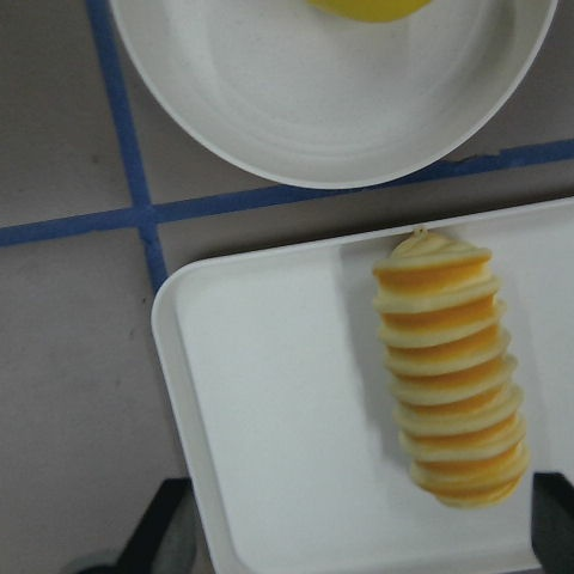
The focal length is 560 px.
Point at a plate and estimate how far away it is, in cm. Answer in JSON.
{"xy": [311, 98], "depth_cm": 27.2}
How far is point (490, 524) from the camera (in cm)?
34.3
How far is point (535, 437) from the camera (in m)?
0.322
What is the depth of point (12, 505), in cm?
34.4
